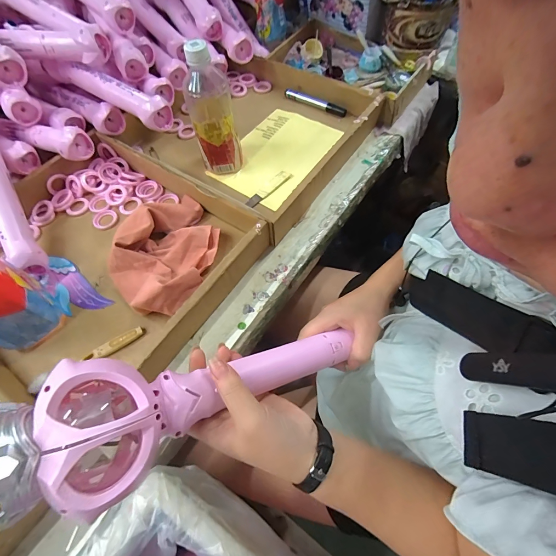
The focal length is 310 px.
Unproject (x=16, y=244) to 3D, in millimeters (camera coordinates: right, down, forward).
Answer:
(-354, -46, 417)

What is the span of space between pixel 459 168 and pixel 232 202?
0.389 meters

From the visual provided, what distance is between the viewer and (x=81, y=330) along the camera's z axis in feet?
1.363

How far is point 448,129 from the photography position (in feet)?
2.940

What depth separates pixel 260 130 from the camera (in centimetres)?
58.3

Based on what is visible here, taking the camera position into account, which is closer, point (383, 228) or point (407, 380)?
point (407, 380)

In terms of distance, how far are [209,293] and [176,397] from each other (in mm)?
164

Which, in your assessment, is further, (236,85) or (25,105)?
(236,85)

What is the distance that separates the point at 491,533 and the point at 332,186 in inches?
18.40

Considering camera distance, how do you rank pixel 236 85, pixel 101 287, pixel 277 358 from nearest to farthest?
pixel 277 358 → pixel 101 287 → pixel 236 85

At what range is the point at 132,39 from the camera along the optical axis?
0.529 m

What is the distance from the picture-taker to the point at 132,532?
28.3cm

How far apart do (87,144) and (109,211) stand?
106 millimetres

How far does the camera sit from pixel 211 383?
0.850 feet

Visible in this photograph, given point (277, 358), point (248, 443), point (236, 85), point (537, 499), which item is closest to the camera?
point (537, 499)

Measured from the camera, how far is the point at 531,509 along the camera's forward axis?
0.137 meters

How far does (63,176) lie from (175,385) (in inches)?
18.20

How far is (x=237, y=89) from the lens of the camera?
2.127 feet

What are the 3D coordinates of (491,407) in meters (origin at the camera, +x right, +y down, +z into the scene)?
(0.133, 0.081, 0.192)

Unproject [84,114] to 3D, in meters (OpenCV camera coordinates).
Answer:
(-0.324, -0.275, 0.517)

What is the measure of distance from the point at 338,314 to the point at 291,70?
0.537 m

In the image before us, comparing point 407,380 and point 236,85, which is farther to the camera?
point 236,85

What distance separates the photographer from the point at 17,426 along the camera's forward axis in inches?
7.67
